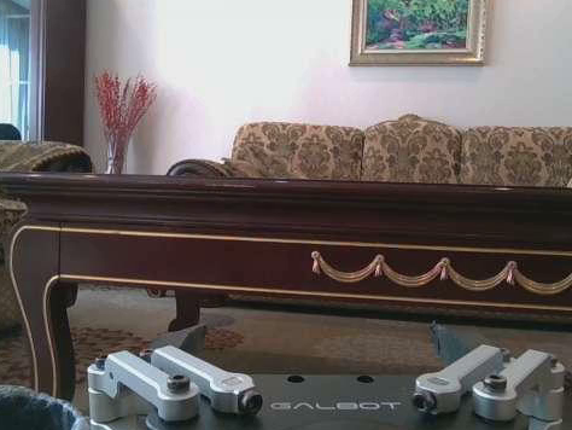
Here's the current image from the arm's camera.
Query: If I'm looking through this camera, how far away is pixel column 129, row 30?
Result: 3.2 m.
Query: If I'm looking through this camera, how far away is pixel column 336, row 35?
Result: 2.9 m.
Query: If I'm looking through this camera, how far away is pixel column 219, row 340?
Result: 1.6 m.
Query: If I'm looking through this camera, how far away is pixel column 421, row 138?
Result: 2.6 m.
